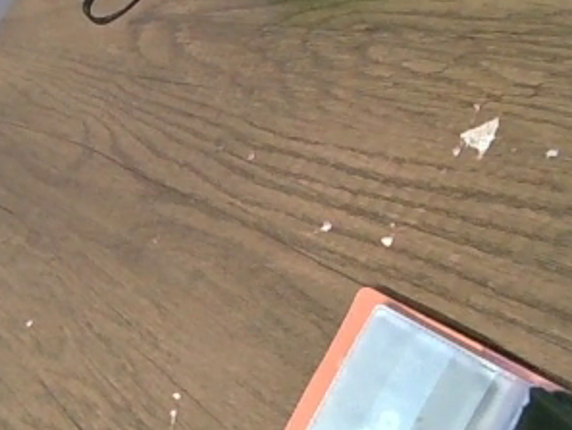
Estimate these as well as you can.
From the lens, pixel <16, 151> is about 55cm away.
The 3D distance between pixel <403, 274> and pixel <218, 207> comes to 12cm.
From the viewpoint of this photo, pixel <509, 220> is 31cm away.
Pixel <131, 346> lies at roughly 40cm from the camera.
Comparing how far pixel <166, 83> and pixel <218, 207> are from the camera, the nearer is pixel <218, 207>.
